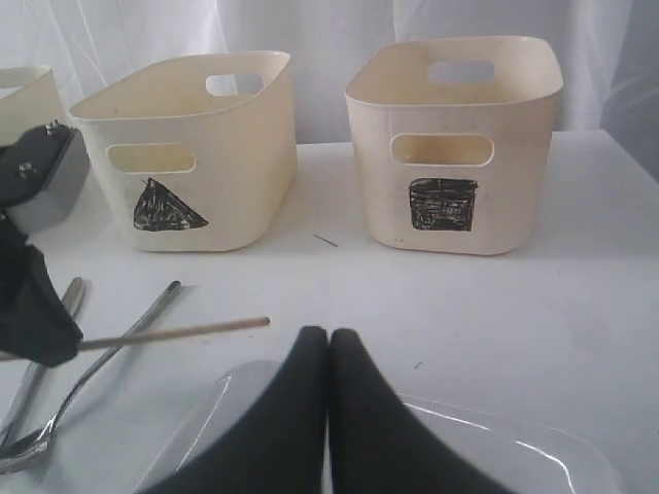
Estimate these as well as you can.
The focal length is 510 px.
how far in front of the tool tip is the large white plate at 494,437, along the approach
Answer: Roughly 12.2 cm.
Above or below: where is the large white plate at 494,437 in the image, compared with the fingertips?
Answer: Below.
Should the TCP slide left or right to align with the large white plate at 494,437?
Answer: Right.
